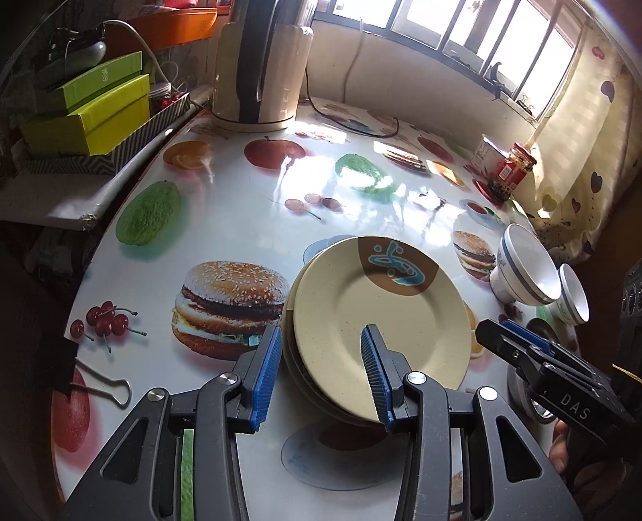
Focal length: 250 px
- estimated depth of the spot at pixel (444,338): 0.176 meters
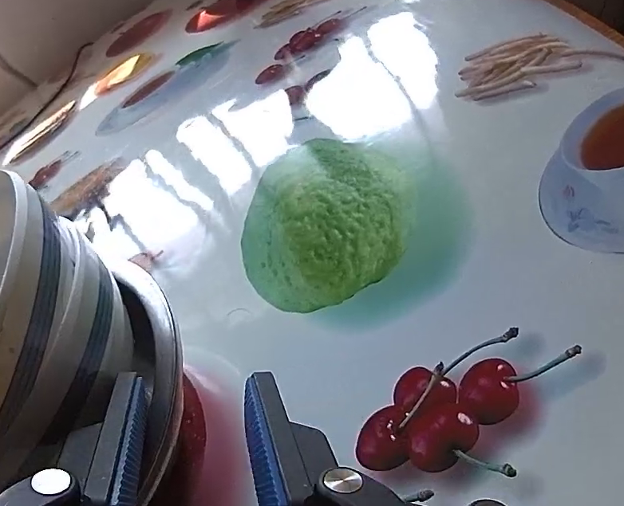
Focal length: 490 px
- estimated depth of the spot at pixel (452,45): 0.221 meters
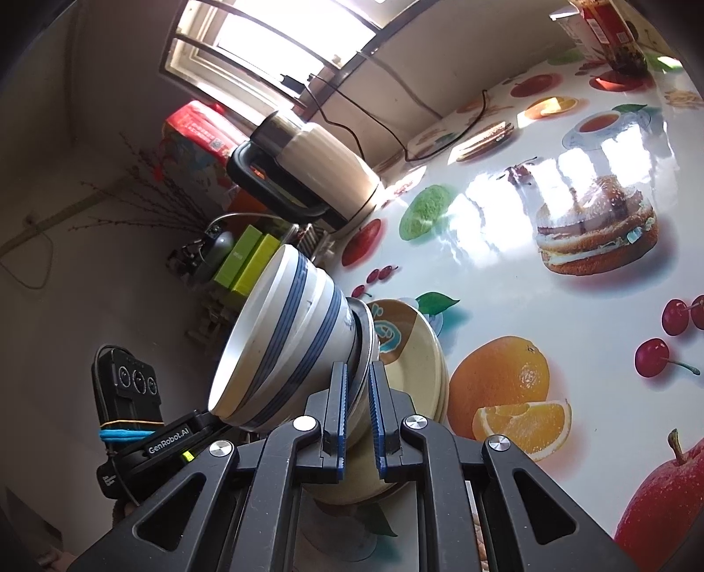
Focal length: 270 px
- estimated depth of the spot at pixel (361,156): 0.575 meters
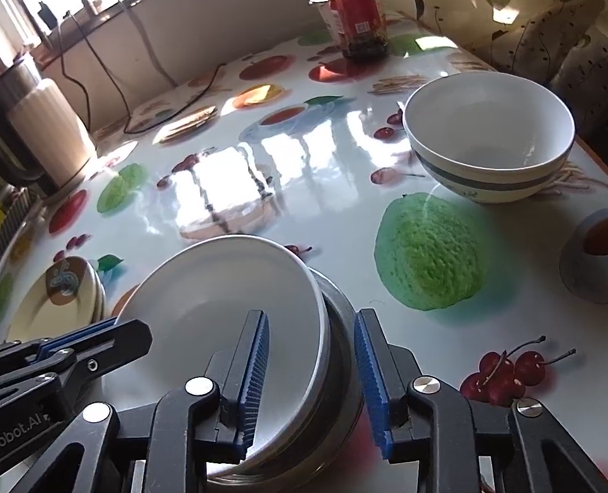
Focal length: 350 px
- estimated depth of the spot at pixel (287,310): 0.142 meters
